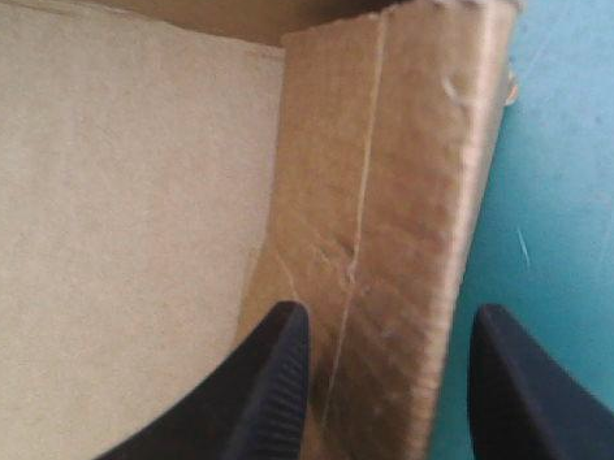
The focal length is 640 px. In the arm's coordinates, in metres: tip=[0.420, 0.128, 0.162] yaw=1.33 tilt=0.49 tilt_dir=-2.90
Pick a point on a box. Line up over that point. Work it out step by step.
Box: pixel (233, 99)
Where the gripper would land: (444, 302)
Error right in the picture ≈ -0.069 m
Error up in the picture ≈ 0.063 m
Picture right, in the arm's axes = (cos(yaw), sin(yaw)) = (cos(1.33), sin(1.33)) = (0.238, 0.971)
Picture up, in the arm's axes = (-sin(yaw), cos(yaw)) = (-0.971, 0.238)
Move = error right × picture right + error up × picture up = -0.069 × (0.238, 0.971) + 0.063 × (-0.971, 0.238) = (-0.078, -0.052) m
New position = tip + move = (0.420, 0.128) + (-0.078, -0.052) = (0.342, 0.076) m
Length of the move = √((-0.078)² + (-0.052)²) = 0.094 m
Lined up to begin with (within 0.02 m)? 0.094 ≥ 0.02, so no
